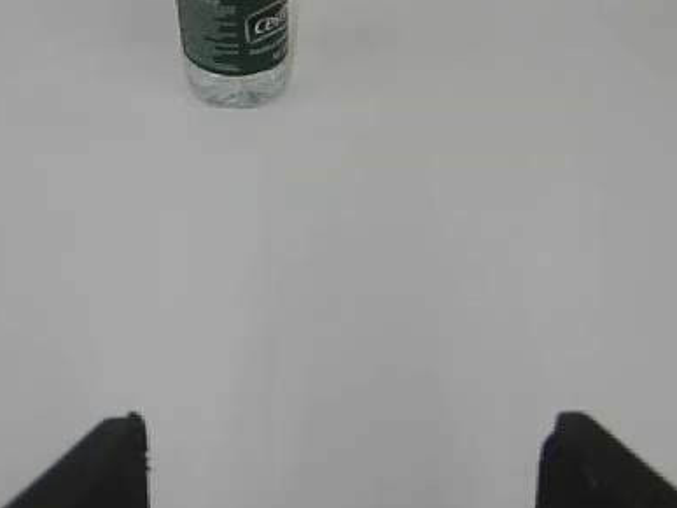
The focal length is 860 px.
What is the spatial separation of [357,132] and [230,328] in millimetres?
146

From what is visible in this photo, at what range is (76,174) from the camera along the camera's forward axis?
1.498 feet

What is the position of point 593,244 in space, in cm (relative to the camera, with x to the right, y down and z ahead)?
(13.1, -0.5, 44.0)

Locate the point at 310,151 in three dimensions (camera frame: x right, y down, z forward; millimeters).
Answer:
(-15, -56, 473)

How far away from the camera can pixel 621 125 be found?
1.619 ft

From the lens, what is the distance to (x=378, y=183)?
1.513 feet

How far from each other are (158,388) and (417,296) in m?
0.129

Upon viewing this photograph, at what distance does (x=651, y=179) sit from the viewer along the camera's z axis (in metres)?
0.468

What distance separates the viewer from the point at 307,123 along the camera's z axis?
1.596 ft

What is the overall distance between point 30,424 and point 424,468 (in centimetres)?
16.9

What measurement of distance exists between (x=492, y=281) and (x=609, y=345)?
6.3 cm

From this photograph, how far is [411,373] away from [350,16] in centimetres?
25.9

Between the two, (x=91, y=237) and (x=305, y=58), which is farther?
(x=305, y=58)

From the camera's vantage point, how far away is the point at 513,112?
1.633 feet

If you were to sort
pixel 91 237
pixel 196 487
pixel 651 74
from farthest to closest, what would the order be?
1. pixel 651 74
2. pixel 91 237
3. pixel 196 487

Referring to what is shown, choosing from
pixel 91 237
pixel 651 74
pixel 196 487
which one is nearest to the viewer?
pixel 196 487

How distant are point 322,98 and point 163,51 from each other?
10.2 cm

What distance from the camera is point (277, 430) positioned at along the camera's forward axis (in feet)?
1.217

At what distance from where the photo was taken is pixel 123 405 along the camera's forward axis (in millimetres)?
375

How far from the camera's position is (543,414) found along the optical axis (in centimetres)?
38.0

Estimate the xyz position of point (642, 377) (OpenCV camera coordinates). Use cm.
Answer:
(13.9, 5.7, 39.3)

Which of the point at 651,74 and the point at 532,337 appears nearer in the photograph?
the point at 532,337

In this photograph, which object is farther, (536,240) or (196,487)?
(536,240)
